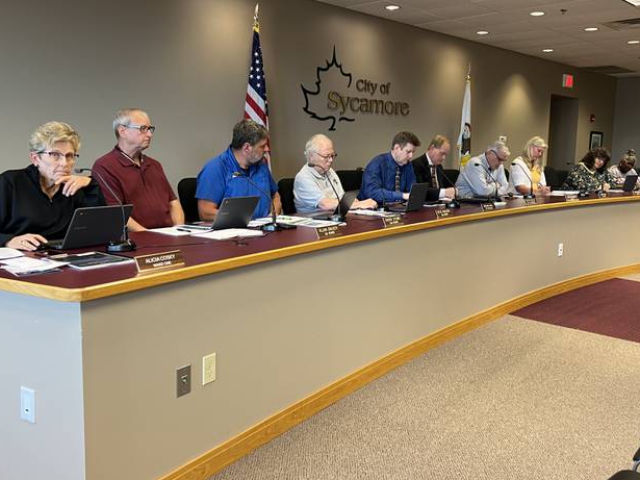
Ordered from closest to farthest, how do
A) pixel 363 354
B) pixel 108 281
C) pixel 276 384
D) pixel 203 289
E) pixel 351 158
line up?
pixel 108 281
pixel 203 289
pixel 276 384
pixel 363 354
pixel 351 158

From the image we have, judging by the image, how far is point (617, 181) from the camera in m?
7.49

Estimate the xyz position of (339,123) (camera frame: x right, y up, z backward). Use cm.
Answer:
(22, 129, -676)

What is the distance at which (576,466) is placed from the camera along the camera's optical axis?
8.13 ft

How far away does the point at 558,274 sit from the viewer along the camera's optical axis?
539 centimetres

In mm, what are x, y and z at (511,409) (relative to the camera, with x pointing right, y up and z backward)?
(947, -838, -3005)

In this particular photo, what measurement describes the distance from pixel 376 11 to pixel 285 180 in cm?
322

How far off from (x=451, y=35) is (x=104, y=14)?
4897 mm

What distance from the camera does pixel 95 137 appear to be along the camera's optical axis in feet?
15.8

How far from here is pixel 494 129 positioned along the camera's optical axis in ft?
29.8

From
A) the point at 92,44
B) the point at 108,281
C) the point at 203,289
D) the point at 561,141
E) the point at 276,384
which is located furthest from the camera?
the point at 561,141

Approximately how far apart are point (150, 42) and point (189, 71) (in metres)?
0.43

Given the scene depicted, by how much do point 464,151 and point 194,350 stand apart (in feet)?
22.3

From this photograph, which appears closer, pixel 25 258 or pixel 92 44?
pixel 25 258

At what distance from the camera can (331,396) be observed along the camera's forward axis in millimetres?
3039

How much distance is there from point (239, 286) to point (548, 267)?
3626 millimetres

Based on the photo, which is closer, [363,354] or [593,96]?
[363,354]

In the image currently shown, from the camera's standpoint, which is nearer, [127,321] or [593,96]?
[127,321]

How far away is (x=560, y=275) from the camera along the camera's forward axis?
5.42 m

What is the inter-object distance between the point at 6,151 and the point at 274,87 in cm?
258

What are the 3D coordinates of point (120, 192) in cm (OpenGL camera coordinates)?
(-102, 25, -318)

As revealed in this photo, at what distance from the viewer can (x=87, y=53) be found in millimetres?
4695

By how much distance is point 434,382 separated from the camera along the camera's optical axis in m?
3.31
